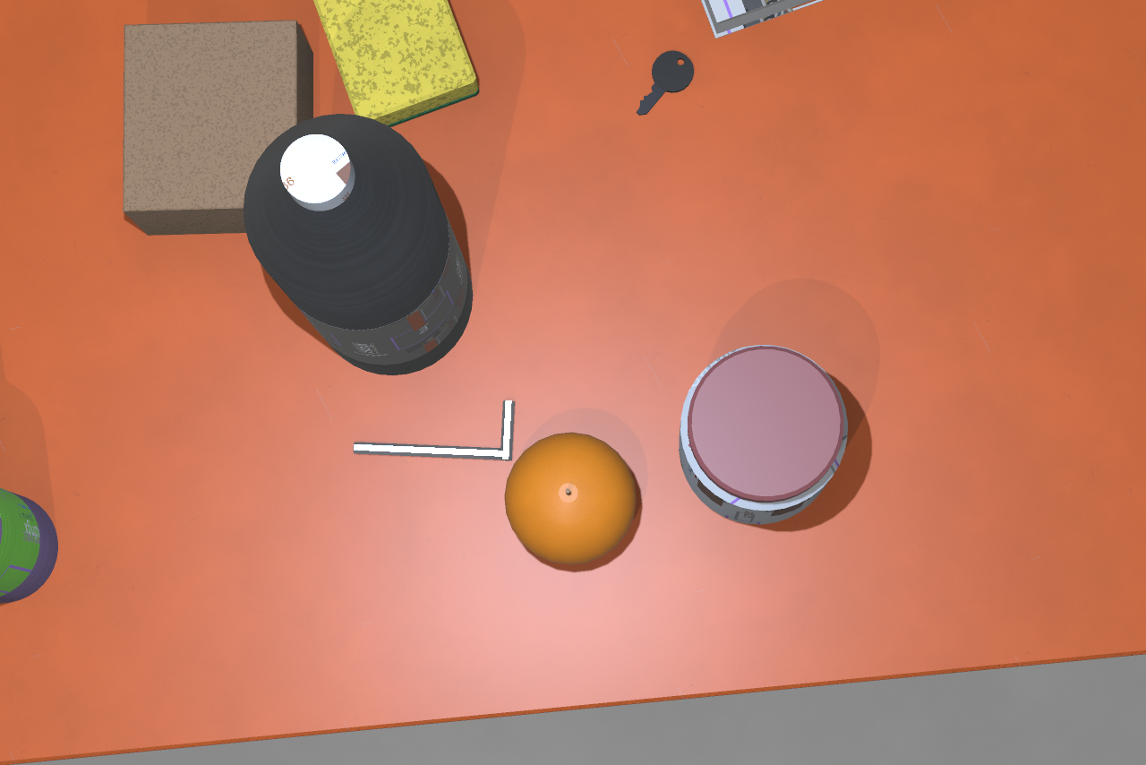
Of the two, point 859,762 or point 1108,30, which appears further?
point 859,762

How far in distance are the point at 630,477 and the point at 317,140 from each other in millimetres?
322

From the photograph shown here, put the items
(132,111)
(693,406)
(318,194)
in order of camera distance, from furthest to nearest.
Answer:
(132,111) > (693,406) > (318,194)

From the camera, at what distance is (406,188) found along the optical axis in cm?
108.2

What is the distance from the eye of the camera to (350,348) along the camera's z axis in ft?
4.072

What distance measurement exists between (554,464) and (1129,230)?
34.6 cm

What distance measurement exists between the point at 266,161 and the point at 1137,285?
0.504m

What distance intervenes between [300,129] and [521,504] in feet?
0.853

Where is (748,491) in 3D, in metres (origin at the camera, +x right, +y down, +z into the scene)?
(0.087, 0.054, 1.200)

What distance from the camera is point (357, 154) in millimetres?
1059

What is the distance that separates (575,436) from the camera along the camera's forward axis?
1.272 metres

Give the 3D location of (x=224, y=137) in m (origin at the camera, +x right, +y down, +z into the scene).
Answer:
(-0.185, -0.130, 1.282)

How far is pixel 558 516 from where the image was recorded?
1.251 meters

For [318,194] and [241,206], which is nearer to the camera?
[318,194]

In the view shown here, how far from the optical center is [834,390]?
3.962ft

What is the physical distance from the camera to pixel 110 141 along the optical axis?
1.351 meters

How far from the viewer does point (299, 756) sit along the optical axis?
2.040 meters

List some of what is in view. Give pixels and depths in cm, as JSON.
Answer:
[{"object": "hex key", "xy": [449, 450], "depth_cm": 131.5}, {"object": "bottle", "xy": [360, 242], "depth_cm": 106.7}]
